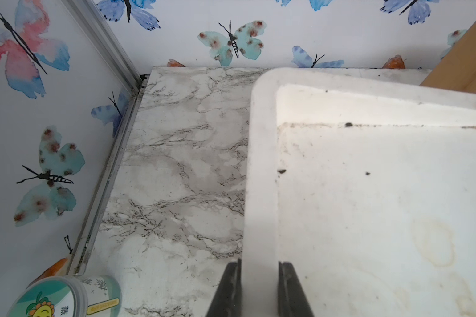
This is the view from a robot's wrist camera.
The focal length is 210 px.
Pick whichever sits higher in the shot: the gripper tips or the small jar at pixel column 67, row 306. the gripper tips
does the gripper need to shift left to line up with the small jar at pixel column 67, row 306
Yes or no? yes
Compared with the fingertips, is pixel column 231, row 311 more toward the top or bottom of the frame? bottom
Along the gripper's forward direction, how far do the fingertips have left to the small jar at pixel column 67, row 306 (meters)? 0.075 m
